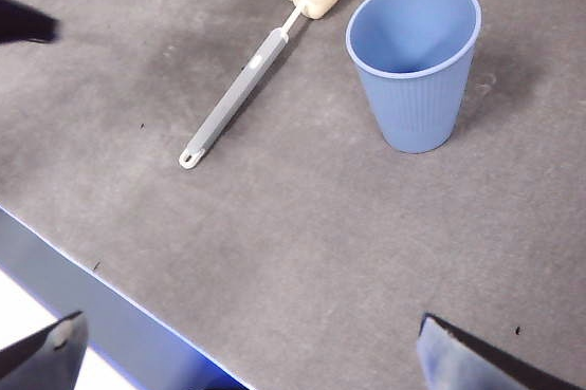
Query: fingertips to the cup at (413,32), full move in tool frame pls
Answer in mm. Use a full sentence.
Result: In the end effector's own frame, reaching the cup at (413,32) takes a move of 116 millimeters to the right, 82 millimeters up and 264 millimeters forward.
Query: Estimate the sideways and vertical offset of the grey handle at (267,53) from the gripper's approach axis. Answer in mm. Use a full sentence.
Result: The alignment correction needed for the grey handle at (267,53) in the gripper frame is 12 millimeters to the right and 67 millimeters up.
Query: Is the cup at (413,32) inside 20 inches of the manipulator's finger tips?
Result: Yes
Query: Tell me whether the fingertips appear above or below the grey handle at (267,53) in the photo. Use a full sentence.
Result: The fingertips appear below the grey handle at (267,53) in the photo.
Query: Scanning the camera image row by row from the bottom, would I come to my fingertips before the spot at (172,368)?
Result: No.
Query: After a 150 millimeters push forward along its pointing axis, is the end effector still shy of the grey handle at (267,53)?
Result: Yes
